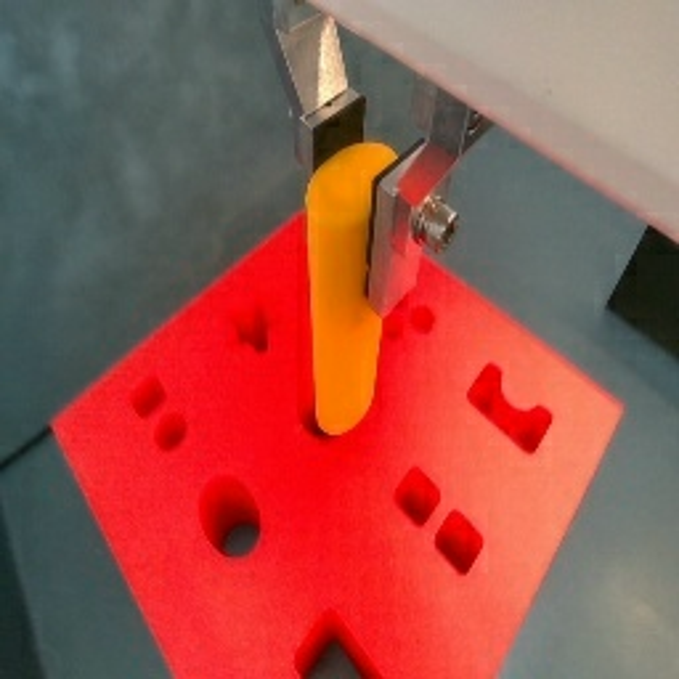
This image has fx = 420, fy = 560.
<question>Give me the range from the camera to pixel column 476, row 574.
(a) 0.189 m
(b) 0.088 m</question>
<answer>(a) 0.189 m</answer>
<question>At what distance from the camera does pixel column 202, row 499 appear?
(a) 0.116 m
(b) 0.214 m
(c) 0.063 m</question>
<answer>(b) 0.214 m</answer>
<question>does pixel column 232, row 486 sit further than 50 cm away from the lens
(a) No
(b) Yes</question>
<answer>(a) No</answer>
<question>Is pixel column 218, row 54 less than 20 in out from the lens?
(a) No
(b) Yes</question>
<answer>(b) Yes</answer>
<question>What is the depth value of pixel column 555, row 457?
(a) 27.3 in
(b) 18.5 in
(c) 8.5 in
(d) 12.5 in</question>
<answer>(c) 8.5 in</answer>
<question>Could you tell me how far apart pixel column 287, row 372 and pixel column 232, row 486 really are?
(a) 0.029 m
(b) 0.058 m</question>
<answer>(b) 0.058 m</answer>
